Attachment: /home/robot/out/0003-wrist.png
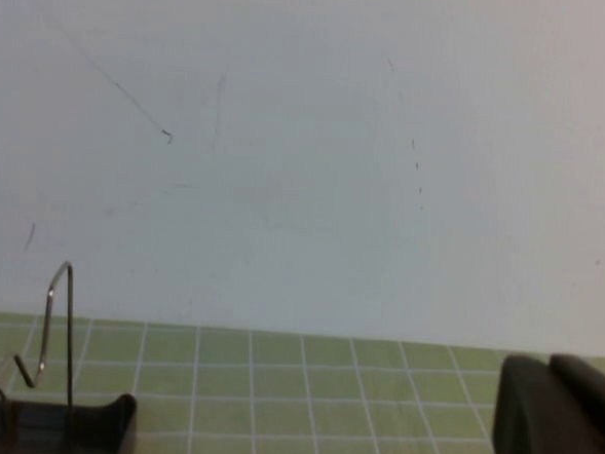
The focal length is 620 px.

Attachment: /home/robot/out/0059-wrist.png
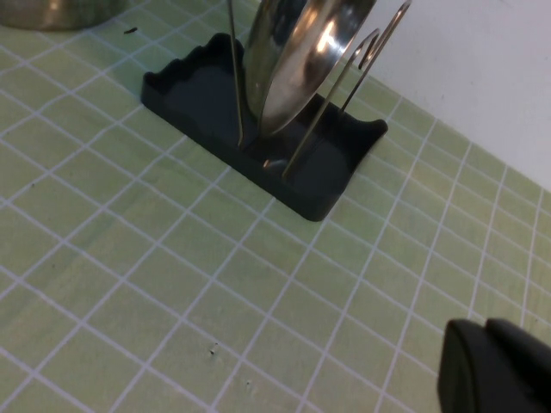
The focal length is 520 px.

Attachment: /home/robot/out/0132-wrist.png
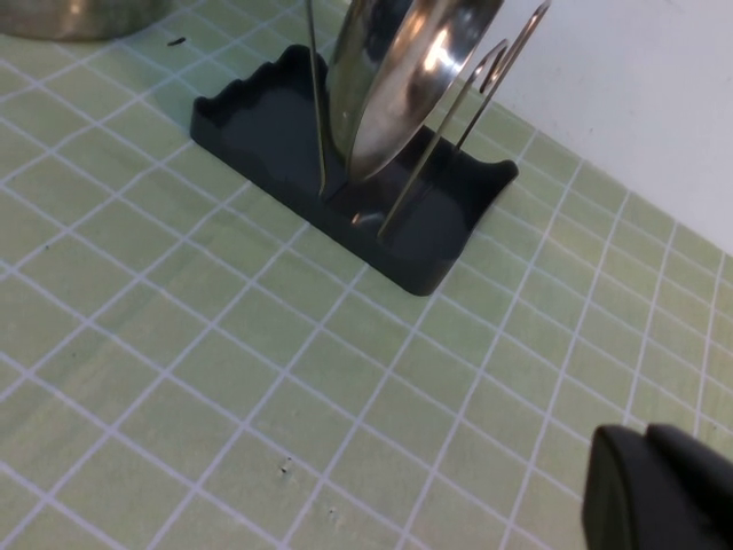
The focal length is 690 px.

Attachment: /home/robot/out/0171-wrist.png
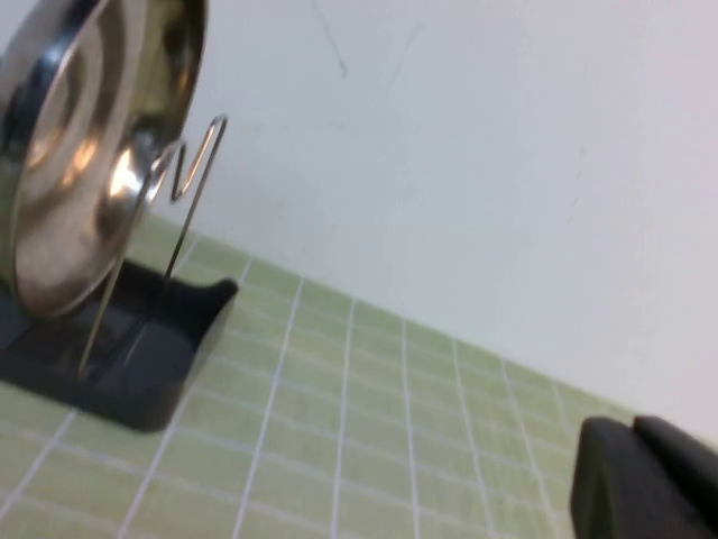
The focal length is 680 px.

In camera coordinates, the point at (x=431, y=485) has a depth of 42.6 cm.
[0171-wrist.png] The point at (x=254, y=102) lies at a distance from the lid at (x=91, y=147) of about 16.9 cm.
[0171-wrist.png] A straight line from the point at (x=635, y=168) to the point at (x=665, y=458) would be 49.7 cm long.
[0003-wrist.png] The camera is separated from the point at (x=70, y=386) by 49.6 cm.
